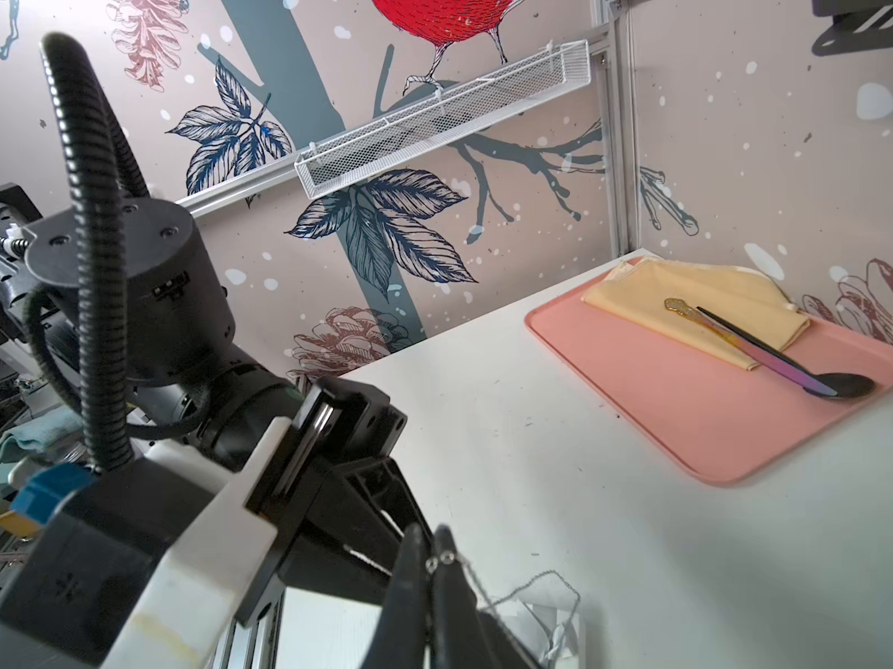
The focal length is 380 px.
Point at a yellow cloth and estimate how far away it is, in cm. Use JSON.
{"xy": [737, 294], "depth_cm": 53.2}
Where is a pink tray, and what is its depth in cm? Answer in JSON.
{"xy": [722, 416], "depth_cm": 42.0}
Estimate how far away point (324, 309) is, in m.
0.750
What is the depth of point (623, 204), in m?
0.741
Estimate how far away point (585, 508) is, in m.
0.399
